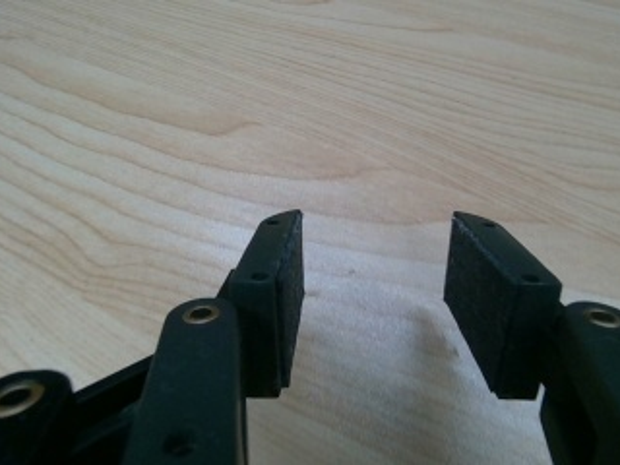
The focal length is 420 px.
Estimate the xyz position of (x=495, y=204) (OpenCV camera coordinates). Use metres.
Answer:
(0.062, -0.009, 0.136)

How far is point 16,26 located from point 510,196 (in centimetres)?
23.8

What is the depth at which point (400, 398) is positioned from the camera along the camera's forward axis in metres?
0.104

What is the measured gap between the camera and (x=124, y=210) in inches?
5.66

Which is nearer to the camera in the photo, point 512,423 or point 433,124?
point 512,423

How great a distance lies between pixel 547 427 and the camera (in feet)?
0.220

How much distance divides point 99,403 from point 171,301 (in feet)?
0.197

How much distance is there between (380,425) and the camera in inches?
3.98

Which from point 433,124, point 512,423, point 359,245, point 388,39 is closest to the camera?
point 512,423

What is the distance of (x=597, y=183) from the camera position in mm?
138

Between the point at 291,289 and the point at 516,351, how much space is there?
4.4 centimetres

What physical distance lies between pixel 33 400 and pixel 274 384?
3.5cm

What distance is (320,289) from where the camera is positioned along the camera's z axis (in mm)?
123

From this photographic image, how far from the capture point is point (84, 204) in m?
0.146

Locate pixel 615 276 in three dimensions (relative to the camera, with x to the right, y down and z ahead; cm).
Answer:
(9.1, 1.3, 11.9)

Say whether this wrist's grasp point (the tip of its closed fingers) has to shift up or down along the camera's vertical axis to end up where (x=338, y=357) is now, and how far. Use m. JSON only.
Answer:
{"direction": "down", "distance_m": 0.027}

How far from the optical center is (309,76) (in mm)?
179

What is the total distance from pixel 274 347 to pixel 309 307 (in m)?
0.047

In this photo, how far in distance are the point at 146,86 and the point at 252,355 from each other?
0.147 metres

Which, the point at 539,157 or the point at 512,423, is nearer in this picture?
the point at 512,423

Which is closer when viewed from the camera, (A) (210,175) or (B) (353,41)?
(A) (210,175)

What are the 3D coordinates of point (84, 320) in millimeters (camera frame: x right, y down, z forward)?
(-63, 25, 122)

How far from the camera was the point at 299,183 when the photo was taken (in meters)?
0.146

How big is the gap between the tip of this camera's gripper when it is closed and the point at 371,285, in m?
0.014

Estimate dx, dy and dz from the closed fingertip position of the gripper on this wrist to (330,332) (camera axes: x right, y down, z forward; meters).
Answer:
(-0.012, 0.021, 0.004)

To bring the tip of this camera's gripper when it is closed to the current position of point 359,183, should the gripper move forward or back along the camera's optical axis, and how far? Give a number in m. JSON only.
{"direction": "forward", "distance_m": 0.033}

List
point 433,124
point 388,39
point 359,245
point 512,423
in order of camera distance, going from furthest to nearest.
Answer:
point 388,39, point 433,124, point 359,245, point 512,423
